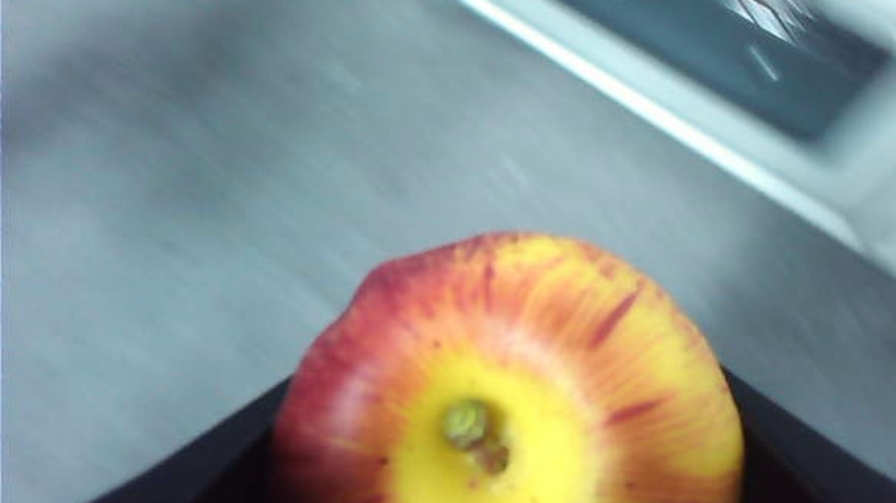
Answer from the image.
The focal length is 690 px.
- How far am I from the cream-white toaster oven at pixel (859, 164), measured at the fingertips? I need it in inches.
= 8.9
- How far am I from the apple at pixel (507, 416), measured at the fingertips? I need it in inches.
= 1.5
